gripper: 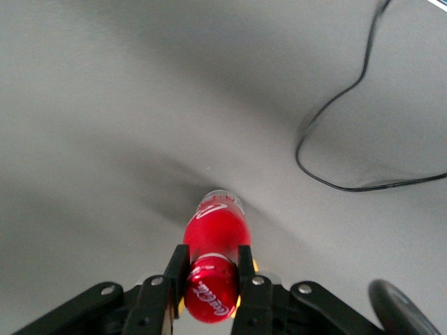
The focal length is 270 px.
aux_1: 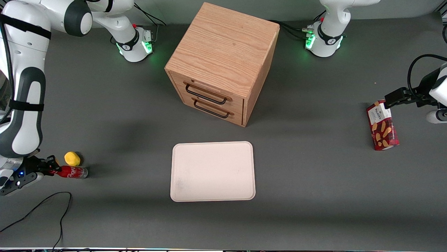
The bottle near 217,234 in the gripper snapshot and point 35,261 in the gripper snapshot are 299 millimetres apart.
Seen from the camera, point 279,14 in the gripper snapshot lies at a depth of 293 millimetres.
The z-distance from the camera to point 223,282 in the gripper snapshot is 122 millimetres.
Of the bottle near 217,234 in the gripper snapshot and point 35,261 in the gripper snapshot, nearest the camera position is the bottle near 217,234 in the gripper snapshot.
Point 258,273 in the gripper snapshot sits 118 millimetres from the camera.
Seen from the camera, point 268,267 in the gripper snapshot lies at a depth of 326 millimetres.
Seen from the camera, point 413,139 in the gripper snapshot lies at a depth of 304 millimetres.
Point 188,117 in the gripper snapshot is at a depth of 309 millimetres.
